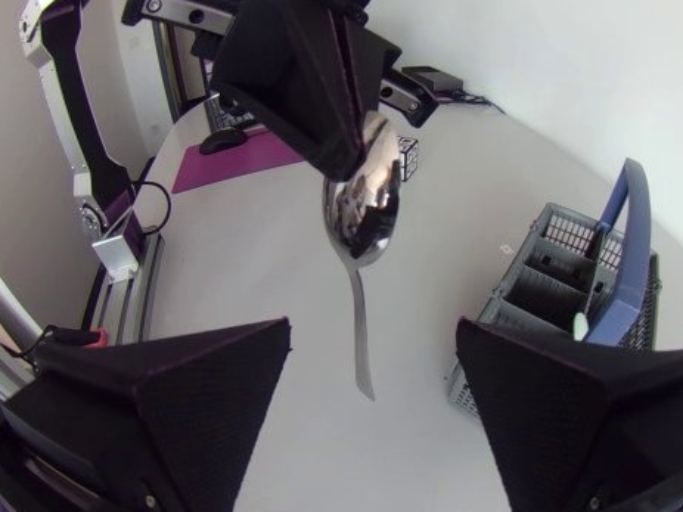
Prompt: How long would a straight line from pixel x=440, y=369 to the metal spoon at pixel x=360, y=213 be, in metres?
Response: 0.277 metres

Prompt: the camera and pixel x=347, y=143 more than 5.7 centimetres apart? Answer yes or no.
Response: yes

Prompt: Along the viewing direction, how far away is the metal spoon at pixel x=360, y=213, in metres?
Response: 0.095 metres

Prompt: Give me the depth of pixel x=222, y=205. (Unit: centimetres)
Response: 57.9 centimetres

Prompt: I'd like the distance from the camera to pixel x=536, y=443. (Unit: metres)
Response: 0.056 metres

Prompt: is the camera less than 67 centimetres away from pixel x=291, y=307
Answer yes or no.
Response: yes

